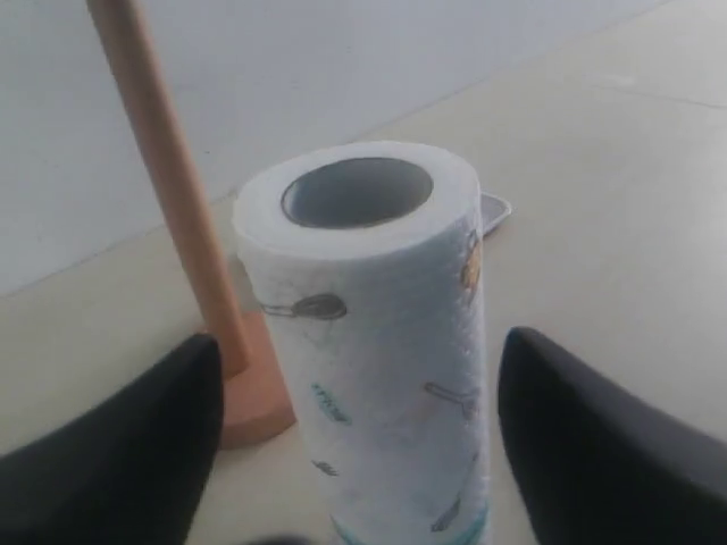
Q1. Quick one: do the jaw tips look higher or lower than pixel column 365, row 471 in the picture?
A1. Higher.

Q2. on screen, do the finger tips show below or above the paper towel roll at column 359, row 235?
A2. Below.

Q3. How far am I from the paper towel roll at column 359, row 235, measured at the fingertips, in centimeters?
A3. Roughly 5.5 centimeters.

